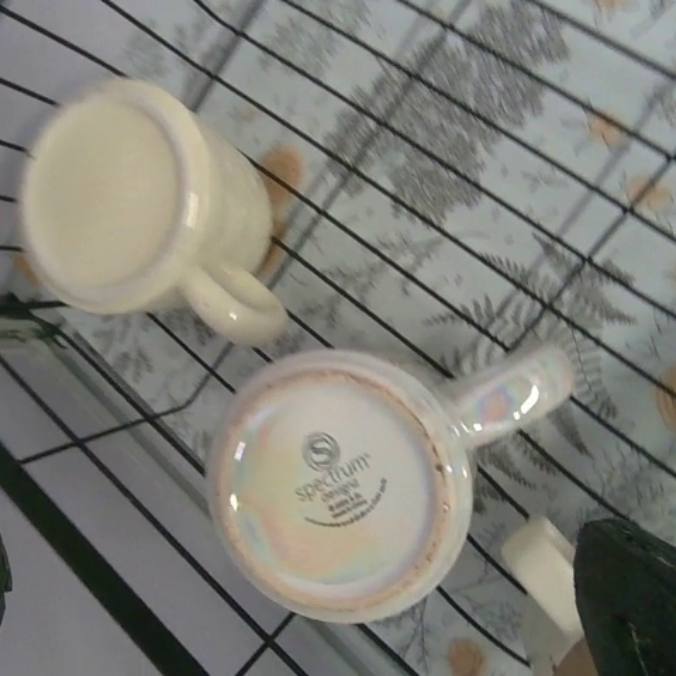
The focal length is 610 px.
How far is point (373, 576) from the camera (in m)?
0.184
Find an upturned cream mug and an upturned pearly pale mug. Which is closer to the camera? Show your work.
Upturned cream mug: pixel (114, 197), depth ≈ 26.1 cm
Upturned pearly pale mug: pixel (338, 486), depth ≈ 19.3 cm
Comparison: 19.3 < 26.1
Closer to the camera: upturned pearly pale mug
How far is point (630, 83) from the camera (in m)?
0.279
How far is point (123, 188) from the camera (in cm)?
25.9
